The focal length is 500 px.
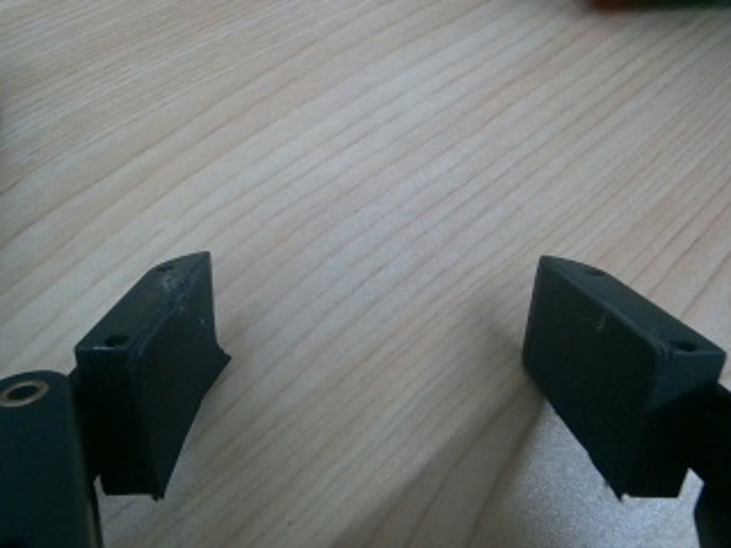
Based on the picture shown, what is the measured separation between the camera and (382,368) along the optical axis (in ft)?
0.339

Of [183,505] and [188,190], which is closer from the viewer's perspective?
[183,505]

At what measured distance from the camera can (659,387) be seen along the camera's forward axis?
0.064 metres

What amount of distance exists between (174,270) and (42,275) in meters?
0.051

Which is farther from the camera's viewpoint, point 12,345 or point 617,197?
point 617,197

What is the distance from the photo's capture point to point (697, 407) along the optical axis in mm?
65

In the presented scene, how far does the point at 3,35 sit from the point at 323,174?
4.34 inches

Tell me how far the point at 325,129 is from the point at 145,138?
48 mm

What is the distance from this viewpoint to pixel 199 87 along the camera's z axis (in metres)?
0.136

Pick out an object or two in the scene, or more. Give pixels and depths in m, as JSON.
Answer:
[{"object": "bare desk", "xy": [391, 172], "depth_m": 0.127}]

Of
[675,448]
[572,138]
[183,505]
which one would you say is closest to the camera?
[675,448]

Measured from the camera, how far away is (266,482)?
3.61 inches

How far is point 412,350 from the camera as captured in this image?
106 millimetres

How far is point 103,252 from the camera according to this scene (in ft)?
0.362

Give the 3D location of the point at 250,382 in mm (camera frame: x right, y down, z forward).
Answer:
(-24, 22, 100)

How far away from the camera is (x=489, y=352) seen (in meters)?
0.107

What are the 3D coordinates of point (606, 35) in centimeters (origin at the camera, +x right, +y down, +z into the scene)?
(7.3, -7.3, 15.7)

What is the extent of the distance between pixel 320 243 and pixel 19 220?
0.073m
